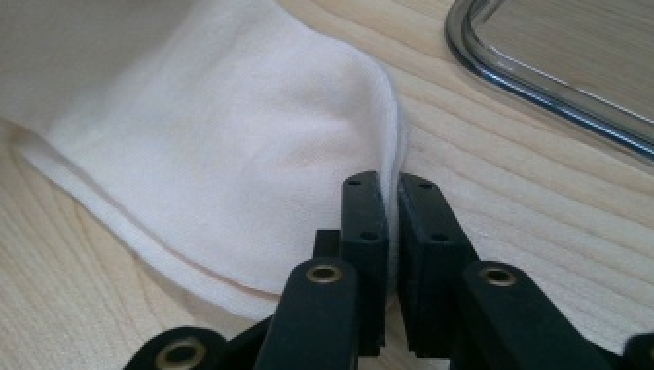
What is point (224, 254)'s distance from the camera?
0.349 ft

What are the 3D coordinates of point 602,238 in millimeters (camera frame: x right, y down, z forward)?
(74, 14, 109)

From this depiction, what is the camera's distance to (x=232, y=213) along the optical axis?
114 millimetres

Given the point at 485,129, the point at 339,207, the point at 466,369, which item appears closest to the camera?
the point at 466,369

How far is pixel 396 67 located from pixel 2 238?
134 mm

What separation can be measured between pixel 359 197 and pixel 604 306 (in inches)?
2.71

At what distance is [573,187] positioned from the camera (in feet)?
0.385

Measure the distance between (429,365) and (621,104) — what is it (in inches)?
4.10

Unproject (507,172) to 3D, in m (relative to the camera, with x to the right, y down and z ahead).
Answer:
(0.053, -0.004, 0.122)

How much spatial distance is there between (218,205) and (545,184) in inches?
3.65

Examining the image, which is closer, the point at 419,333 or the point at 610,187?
the point at 419,333

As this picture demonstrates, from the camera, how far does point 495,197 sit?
118 mm

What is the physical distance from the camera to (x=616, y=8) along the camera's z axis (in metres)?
0.154

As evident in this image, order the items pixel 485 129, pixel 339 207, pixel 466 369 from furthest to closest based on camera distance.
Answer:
pixel 485 129, pixel 339 207, pixel 466 369

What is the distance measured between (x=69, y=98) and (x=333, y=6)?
101 millimetres

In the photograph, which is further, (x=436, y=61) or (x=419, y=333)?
(x=436, y=61)

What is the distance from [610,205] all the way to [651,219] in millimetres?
11

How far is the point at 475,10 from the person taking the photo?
6.20 inches

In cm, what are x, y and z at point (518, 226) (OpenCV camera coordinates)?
(5.3, 1.2, 11.3)

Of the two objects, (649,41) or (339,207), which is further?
(649,41)

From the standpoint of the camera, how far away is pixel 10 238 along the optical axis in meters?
0.129

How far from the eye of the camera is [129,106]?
0.147 meters

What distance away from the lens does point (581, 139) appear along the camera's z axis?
0.126m
